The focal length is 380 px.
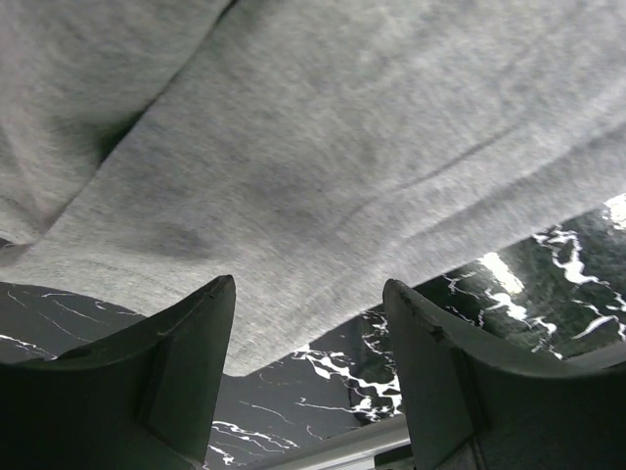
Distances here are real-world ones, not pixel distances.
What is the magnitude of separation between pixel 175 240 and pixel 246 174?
3.8 cm

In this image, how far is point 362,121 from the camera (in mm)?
122

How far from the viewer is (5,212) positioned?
0.134 m

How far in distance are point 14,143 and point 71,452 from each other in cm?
7.8

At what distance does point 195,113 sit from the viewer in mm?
102

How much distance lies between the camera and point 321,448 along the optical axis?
0.326m

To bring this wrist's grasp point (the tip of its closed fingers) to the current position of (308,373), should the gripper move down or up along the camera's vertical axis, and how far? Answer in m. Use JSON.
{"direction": "down", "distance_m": 0.064}

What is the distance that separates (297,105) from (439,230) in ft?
0.255

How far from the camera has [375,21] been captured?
0.097 m

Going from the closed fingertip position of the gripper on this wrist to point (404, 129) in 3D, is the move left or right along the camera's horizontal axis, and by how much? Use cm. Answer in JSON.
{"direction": "right", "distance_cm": 3.1}

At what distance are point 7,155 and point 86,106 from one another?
49mm

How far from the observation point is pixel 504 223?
0.147 metres

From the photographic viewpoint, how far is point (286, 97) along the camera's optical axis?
0.353 feet

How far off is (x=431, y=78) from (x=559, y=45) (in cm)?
3.5

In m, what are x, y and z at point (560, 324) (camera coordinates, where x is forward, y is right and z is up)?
(0.198, 0.129, -0.045)

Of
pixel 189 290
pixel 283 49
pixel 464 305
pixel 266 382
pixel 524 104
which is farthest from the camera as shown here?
pixel 266 382

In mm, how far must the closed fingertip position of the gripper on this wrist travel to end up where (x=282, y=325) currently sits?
47

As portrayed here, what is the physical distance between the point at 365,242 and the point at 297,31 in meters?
0.087

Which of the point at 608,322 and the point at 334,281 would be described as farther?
the point at 608,322

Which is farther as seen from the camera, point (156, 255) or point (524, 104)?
point (156, 255)

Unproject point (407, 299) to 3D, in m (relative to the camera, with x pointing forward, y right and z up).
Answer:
(0.120, 0.029, -0.019)

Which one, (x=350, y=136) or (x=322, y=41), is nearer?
(x=322, y=41)

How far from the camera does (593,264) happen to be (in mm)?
167

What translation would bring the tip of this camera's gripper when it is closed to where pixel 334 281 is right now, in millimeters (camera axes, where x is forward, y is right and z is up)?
(26, 11, 0)

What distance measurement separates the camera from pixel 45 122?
0.086 metres

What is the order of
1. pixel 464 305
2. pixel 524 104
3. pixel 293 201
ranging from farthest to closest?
pixel 464 305 → pixel 293 201 → pixel 524 104

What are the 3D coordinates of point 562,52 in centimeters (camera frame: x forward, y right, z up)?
(10.7, 7.0, 5.3)
